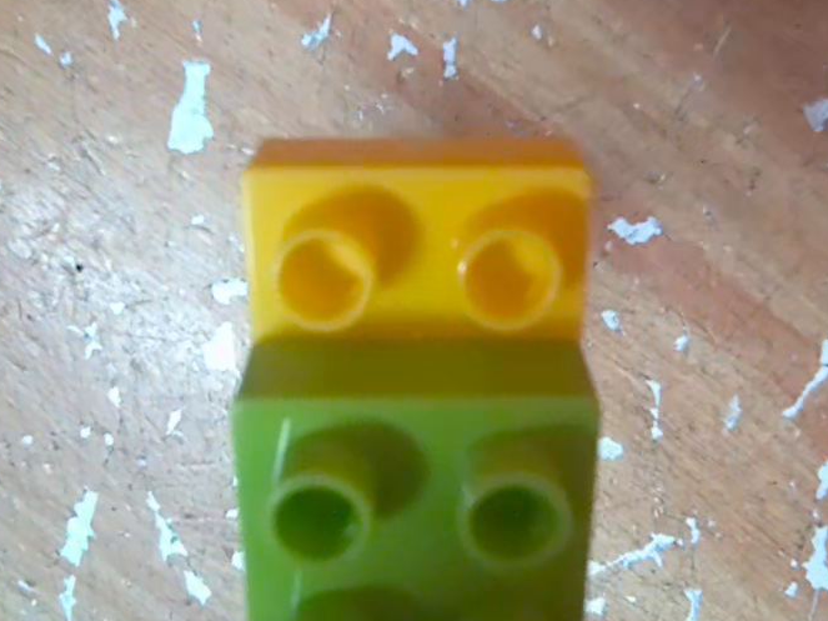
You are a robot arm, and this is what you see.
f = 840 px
What distance separates the yellow brick at pixel (406, 239) from the camera? 7 centimeters
How long is it, the yellow brick at pixel (406, 239)? 3 centimeters
